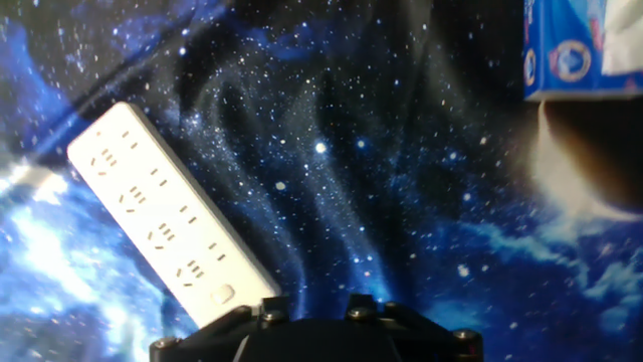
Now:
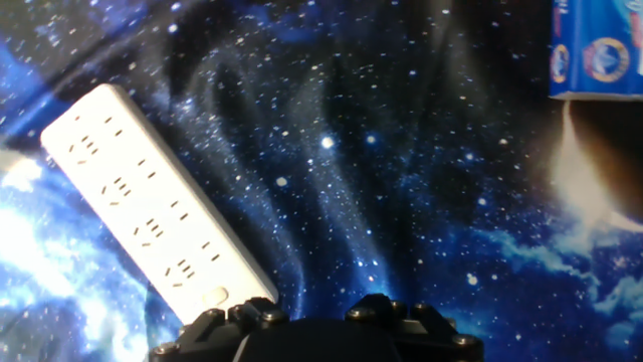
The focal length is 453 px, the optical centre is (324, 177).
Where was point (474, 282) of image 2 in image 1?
[465, 273]
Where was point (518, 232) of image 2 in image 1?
[504, 225]
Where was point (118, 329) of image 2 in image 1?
[137, 332]
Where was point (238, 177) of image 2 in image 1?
[241, 183]
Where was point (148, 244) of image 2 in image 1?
[161, 247]
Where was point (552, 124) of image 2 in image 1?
[527, 123]
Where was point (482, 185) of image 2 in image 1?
[466, 182]
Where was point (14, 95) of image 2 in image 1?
[44, 116]
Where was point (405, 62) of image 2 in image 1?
[389, 73]
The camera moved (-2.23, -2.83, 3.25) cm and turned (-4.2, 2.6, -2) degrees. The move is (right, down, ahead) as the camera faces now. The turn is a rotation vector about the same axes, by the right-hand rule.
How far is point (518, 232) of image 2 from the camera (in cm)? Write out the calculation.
Match in image 1: (504, 225)
Lens distortion: small
With the camera's turn undone = (504, 225) rotated by (4.2, -2.6, 2) degrees = (479, 197)
Parallax in x = 479 - 518 = -39 px
Pixels from centre = 479 - 324 = 155 px
Depth = (focal length × move right - pixels from centre × move ahead) / parallax = (453 × (-2.23) - 155 × 3.25) / (-39) = (-1010.19 - 503.75) / (-39) = -1513.94 / (-39) = 38.8 cm
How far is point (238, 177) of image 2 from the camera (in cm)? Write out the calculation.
Match in image 1: (241, 183)
Lens distortion: small
With the camera's turn undone = (241, 183) rotated by (4.2, -2.6, 2) degrees = (220, 146)
Parallax in y = 146 - 177 = -31 px
Pixels from centre = 146 - 177 = -31 px
Depth = (focal length × move down - pixels from centre × move ahead) / parallax = (453 × (-2.83) - (-31) × 3.25) / (-31) = (-1281.99 - (-100.75)) / (-31) = -1181.24 / (-31) = 38.1 cm
